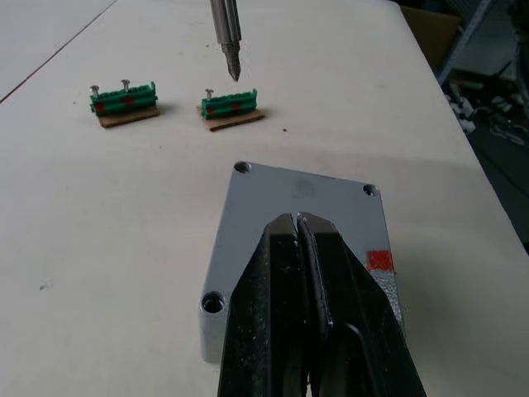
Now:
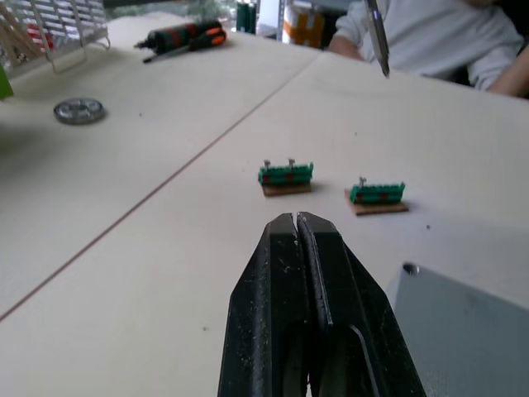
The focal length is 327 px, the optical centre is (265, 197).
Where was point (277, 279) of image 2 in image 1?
on the gripper
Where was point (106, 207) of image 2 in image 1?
out of view
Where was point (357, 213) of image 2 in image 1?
[211, 129]
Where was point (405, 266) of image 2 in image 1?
[236, 166]
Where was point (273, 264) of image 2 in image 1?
on the gripper
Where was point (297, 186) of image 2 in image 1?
[142, 111]
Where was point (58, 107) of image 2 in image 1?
out of view
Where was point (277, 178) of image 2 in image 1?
[113, 104]
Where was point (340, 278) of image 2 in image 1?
on the gripper
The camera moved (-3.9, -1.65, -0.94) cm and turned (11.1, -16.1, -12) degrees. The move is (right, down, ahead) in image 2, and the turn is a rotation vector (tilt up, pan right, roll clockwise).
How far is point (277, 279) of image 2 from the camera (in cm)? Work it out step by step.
Match in image 1: it moves with the camera, so can't triangulate
Estimated depth ≈ 6.5 cm
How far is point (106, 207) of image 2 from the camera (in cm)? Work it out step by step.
Match in image 1: out of view, so can't triangulate
Estimated depth ≈ 24.4 cm
